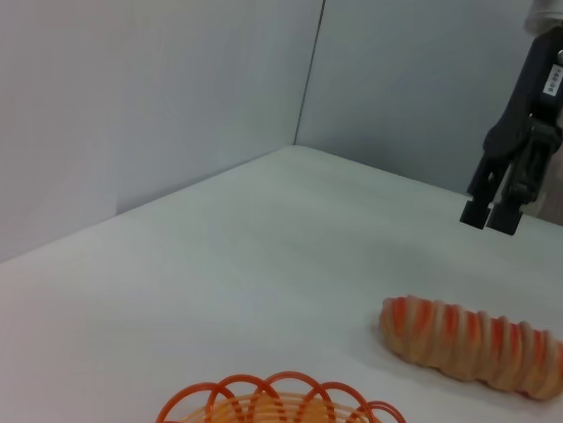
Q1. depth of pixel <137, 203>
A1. 610 millimeters

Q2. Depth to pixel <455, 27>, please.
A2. 794 millimeters

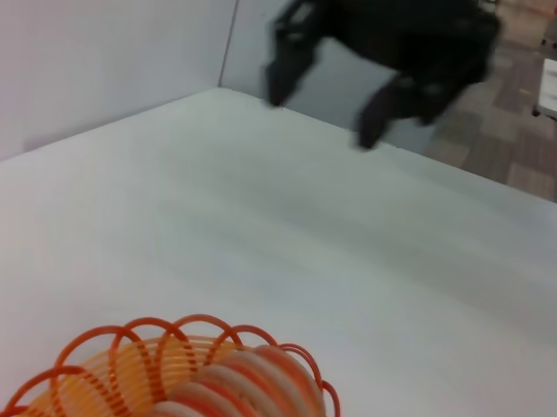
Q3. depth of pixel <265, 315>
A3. 423 millimeters

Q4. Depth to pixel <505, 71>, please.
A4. 4833 millimeters

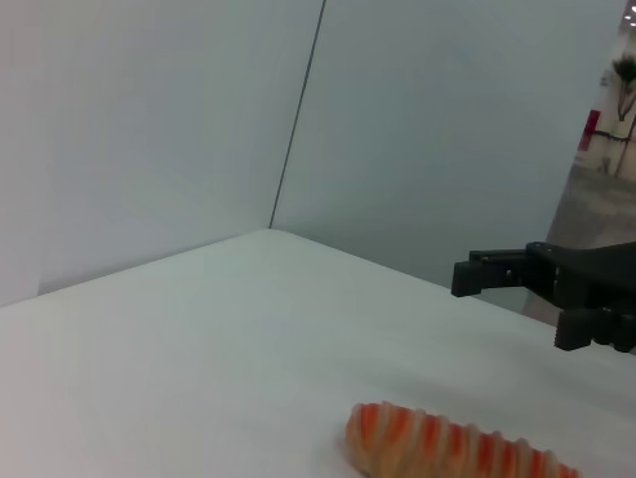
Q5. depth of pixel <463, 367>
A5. 666 millimeters

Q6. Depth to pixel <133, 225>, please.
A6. 678 millimeters

